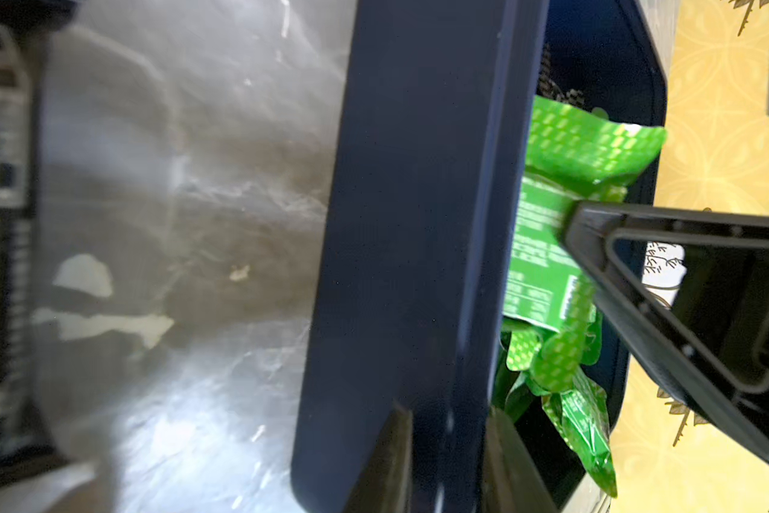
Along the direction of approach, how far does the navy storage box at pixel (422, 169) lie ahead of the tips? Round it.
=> The navy storage box at pixel (422, 169) is 3cm ahead.
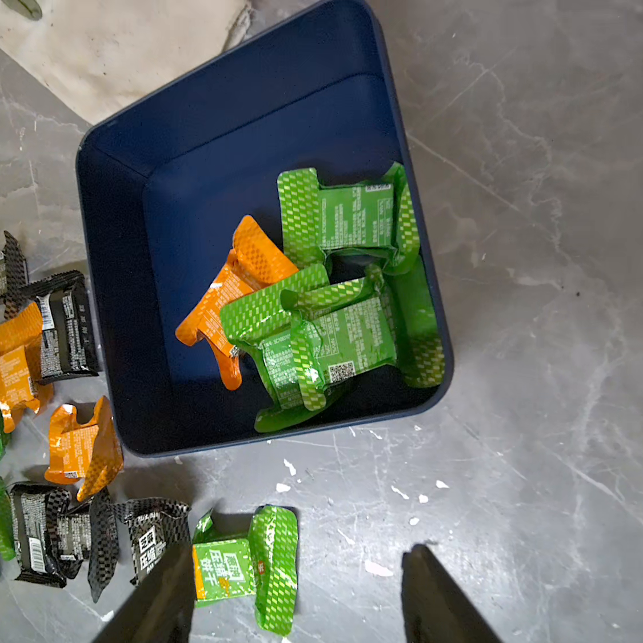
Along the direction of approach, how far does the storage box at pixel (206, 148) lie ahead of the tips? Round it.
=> The storage box at pixel (206, 148) is 23cm ahead.
